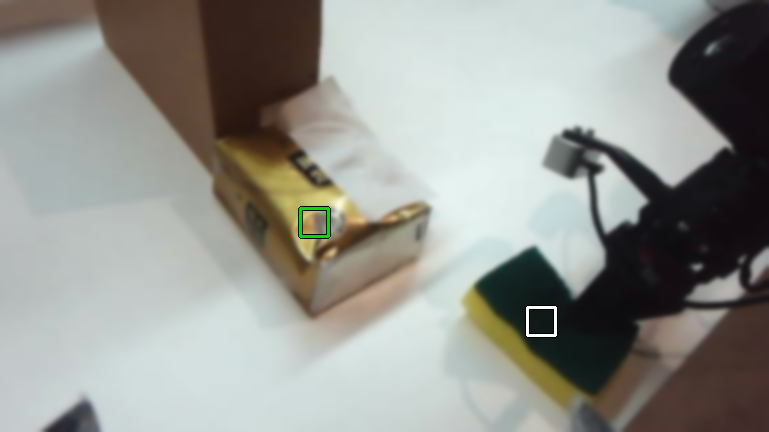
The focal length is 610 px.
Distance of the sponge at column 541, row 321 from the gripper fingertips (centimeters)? 33.0 cm
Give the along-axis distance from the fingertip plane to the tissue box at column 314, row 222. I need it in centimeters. 26.5 cm
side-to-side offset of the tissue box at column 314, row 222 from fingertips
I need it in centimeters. left: 4.3 cm
